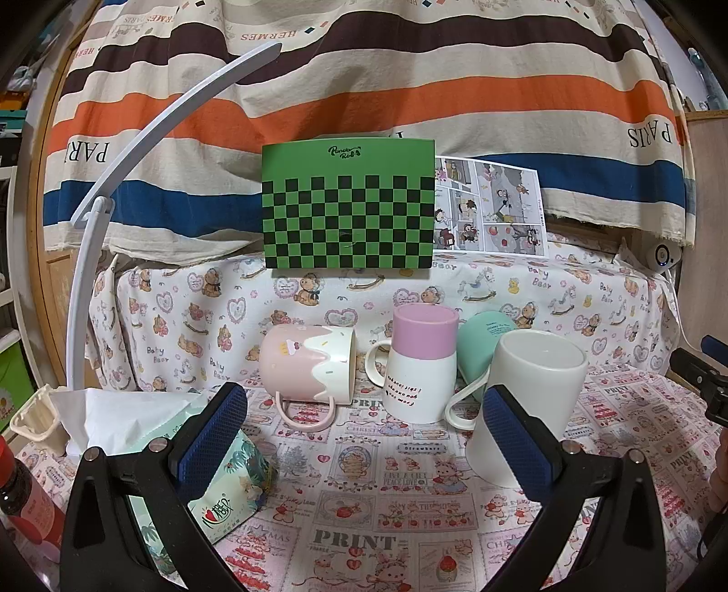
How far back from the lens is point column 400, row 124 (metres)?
Estimated at 0.367 metres.
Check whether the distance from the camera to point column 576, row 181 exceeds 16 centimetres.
Yes.
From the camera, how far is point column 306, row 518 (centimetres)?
Somewhere near 15.1 centimetres.
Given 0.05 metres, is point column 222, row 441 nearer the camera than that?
No.
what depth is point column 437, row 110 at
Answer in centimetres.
Roughly 34.8 centimetres.
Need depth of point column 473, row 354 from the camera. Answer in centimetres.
27.0 centimetres.
